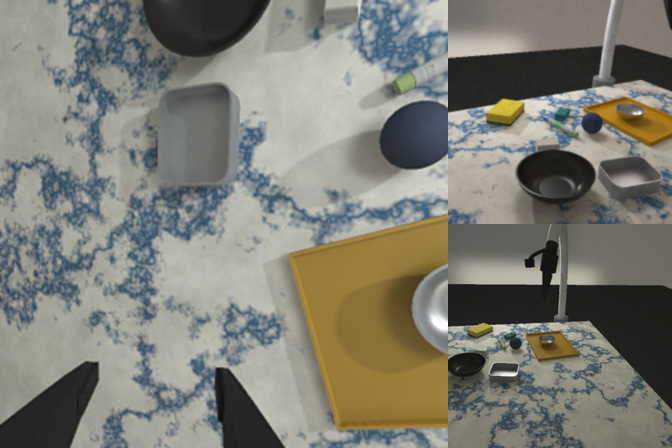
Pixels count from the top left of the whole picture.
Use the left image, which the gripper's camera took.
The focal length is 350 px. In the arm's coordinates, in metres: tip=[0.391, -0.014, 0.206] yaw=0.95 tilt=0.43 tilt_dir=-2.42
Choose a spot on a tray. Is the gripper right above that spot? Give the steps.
Tray: at (424, 380)
Where the gripper would land: (287, 263)
Offset right in the picture ~ 0.139 m
Offset up in the picture ~ -0.100 m
Picture right, in the arm's axes = (cos(yaw), sin(yaw)) = (cos(0.95), sin(0.95)) = (0.582, 0.813)
Picture up, in the arm's axes = (-sin(yaw), cos(yaw)) = (-0.813, 0.582)
Move = offset right * picture right + offset up * picture up = 0.139 * (0.582, 0.813) + (-0.100) * (-0.813, 0.582) = (0.162, 0.055) m
Target = tip + move = (0.391, -0.014) + (0.162, 0.055) = (0.553, 0.041) m
Distance to move = sqrt(0.162**2 + 0.055**2) = 0.171 m
Lined up (within 0.02 m)? 0.171 >= 0.02, so no
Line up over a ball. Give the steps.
Ball: at (418, 135)
Where the gripper would land: (287, 263)
Offset right in the picture ~ 0.100 m
Offset up in the picture ~ 0.122 m
Picture right, in the arm's axes = (cos(yaw), sin(yaw)) = (cos(0.95), sin(0.95)) = (0.582, 0.813)
Picture up, in the arm's axes = (-sin(yaw), cos(yaw)) = (-0.813, 0.582)
Move = offset right * picture right + offset up * picture up = 0.100 * (0.582, 0.813) + 0.122 * (-0.813, 0.582) = (-0.041, 0.152) m
Target = tip + move = (0.391, -0.014) + (-0.041, 0.152) = (0.350, 0.138) m
Distance to move = sqrt((-0.041)**2 + 0.152**2) = 0.157 m
Already lined up (within 0.02 m)? 0.157 >= 0.02, so no
